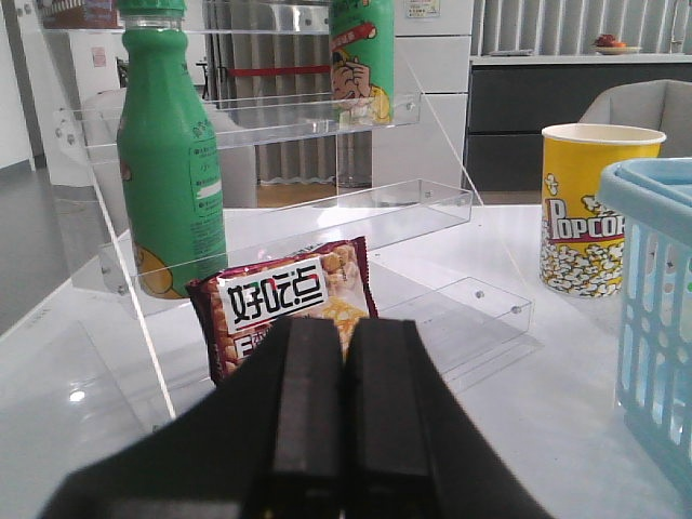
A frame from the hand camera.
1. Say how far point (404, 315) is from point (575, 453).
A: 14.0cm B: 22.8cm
B
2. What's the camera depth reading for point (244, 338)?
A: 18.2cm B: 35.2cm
B
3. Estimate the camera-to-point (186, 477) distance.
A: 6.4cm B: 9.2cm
A
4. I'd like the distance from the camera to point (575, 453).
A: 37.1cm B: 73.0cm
A
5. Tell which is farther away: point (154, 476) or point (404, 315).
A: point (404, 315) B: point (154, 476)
A
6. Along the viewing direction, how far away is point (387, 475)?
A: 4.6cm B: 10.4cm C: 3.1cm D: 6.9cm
D
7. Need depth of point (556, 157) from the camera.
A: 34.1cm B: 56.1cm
B
